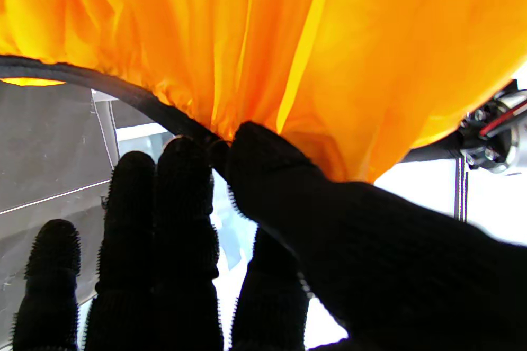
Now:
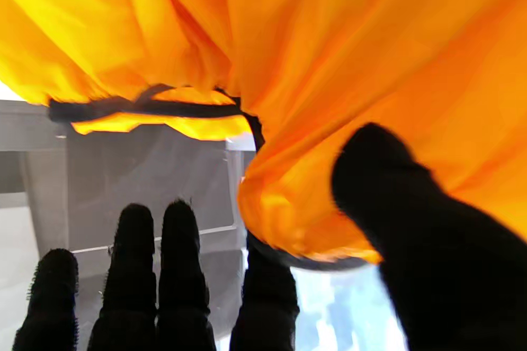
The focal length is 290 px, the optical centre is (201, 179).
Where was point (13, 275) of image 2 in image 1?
out of view
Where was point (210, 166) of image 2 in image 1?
[77, 121]
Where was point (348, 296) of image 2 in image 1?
[239, 223]
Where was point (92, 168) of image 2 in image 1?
out of view
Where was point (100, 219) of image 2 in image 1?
out of view
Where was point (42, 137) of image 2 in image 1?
out of view
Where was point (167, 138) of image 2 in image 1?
[16, 94]
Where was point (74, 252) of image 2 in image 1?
out of view
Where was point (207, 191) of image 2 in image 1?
[78, 147]
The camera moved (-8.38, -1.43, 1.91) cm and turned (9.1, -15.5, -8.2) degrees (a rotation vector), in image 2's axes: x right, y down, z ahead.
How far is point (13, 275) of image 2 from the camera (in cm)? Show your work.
Match in image 1: out of view, so can't triangulate
Depth by eye ~ 41.6 cm
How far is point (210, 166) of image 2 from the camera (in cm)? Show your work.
Match in image 1: (77, 121)
Lens distortion: small
Without the rotation = (77, 121) rotated by (-9.1, 15.5, 8.2) degrees = (169, 160)
Parallax in x = 169 - 210 = -41 px
Pixels from centre = 169 - 201 = -32 px
Depth = (focal length * move right - pixels from centre * move ahead) / parallax = (290 * (-8.38) - (-32) * 1.91) / (-41) = (-2430.2 - (-61.12)) / (-41) = -2369.08 / (-41) = 57.8 cm
